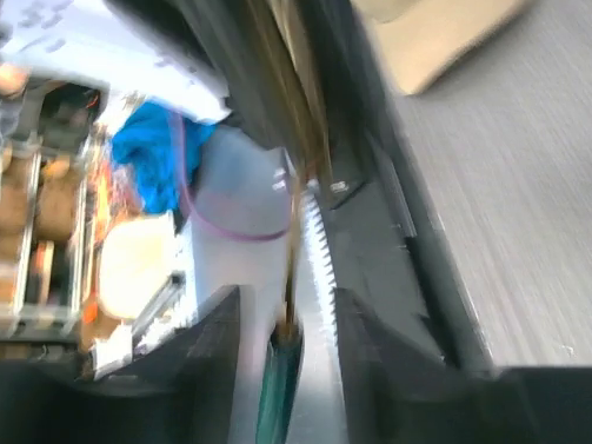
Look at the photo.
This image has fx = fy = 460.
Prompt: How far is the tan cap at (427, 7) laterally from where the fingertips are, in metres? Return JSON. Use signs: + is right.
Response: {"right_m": 0.116}

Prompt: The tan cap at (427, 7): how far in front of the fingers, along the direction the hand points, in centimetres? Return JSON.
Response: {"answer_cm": 33.1}

